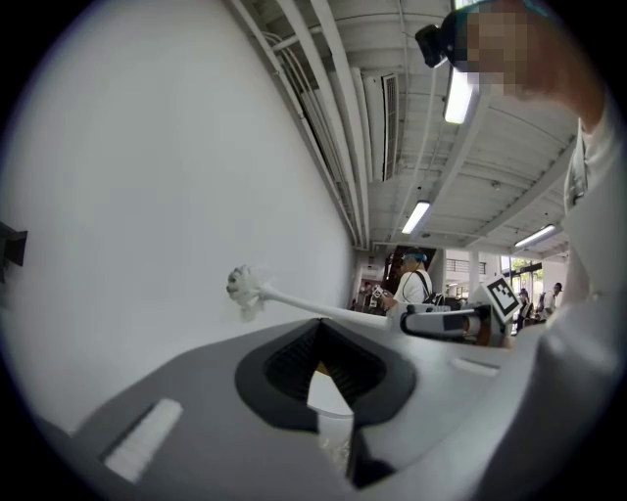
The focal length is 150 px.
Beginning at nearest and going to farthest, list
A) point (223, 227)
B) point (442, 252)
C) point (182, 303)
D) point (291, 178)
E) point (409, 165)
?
point (182, 303) < point (223, 227) < point (291, 178) < point (409, 165) < point (442, 252)

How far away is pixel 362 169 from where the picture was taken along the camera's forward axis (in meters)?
1.469

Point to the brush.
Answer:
(245, 287)

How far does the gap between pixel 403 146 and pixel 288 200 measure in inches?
56.88

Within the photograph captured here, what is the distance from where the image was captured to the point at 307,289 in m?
1.605

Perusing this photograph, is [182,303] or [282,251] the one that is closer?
[182,303]

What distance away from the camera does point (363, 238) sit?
364.0 centimetres

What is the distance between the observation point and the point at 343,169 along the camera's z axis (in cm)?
157.5

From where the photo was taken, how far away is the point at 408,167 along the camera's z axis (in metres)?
1.571

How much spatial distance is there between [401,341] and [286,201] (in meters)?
1.147

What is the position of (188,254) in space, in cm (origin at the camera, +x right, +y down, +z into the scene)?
(-51.9, 2.1, 49.9)

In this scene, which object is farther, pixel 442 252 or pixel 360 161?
pixel 442 252

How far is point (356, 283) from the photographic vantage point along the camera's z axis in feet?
13.888

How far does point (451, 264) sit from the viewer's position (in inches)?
123.86

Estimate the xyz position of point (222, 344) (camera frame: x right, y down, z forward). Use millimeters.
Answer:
(-50, 52, 64)

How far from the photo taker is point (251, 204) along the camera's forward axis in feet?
2.582

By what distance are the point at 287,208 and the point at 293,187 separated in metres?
0.202

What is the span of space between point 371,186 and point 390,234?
5.936 feet
